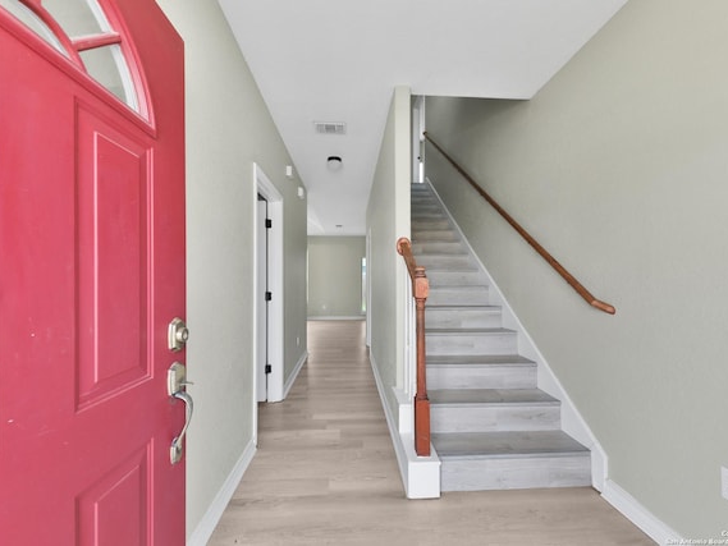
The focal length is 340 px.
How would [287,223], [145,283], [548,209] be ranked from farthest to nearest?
[287,223] → [548,209] → [145,283]

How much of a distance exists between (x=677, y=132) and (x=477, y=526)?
197cm

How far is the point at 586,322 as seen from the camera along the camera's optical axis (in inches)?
77.0

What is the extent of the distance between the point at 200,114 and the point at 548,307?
7.63ft

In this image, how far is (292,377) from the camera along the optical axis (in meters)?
3.81

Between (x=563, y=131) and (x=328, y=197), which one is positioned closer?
(x=563, y=131)

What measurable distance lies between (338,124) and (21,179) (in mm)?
2689

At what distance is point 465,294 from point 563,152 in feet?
4.87

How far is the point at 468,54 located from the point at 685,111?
3.67ft

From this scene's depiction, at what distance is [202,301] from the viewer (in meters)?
1.50

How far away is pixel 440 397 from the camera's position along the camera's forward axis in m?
2.26

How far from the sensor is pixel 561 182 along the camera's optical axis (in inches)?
85.7

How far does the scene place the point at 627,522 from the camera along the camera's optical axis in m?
1.63

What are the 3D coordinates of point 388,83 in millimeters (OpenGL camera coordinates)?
(165, 1285, -2309)

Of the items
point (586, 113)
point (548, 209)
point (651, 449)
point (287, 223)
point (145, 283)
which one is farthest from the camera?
point (287, 223)

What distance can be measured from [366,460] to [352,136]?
2.69 metres

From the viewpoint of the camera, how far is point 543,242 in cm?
237

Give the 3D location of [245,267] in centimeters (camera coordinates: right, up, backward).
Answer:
(-74, 3, -211)

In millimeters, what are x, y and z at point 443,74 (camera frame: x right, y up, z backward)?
(514, 1285, -2204)

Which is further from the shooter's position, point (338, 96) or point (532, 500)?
point (338, 96)

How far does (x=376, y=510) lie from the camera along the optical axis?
67.5 inches

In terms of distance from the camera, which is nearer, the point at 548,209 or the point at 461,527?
the point at 461,527

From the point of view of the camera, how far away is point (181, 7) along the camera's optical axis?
131cm
